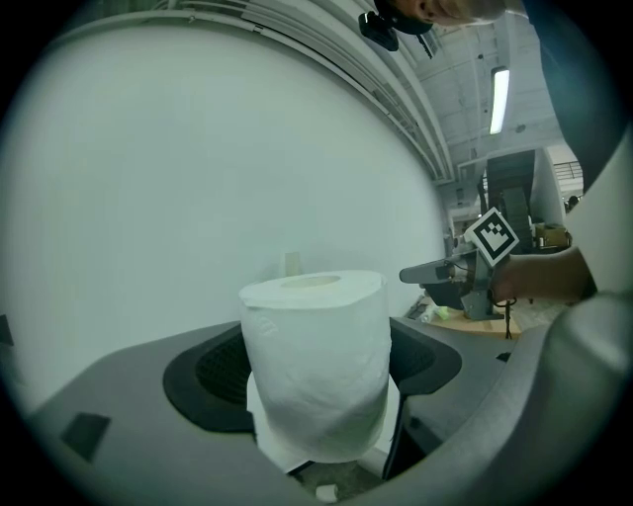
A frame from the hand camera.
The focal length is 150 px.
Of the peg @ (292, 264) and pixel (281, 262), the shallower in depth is the peg @ (292, 264).
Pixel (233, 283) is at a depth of 36 cm.
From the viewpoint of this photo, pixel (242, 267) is 38 cm away.
